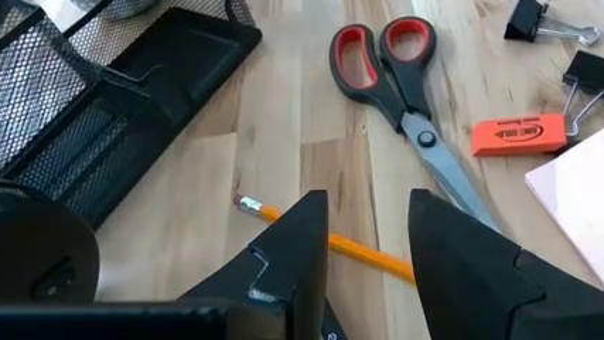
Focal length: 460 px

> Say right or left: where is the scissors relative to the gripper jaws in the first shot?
Right.
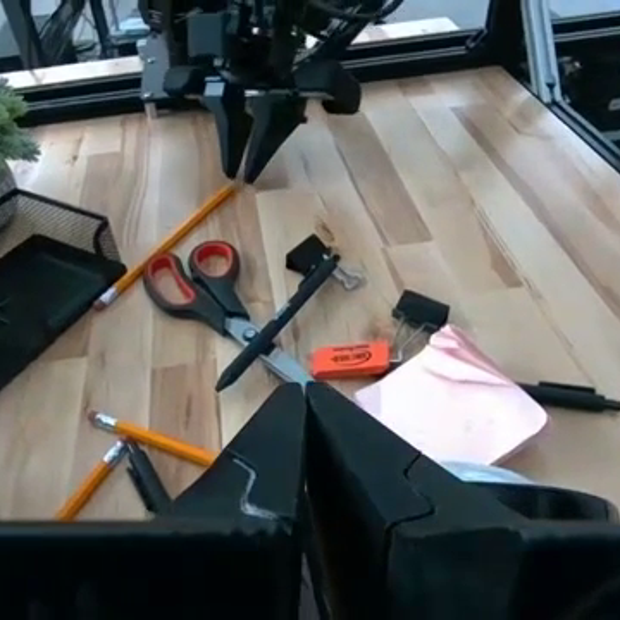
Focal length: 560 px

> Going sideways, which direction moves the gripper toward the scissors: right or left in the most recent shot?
Left.
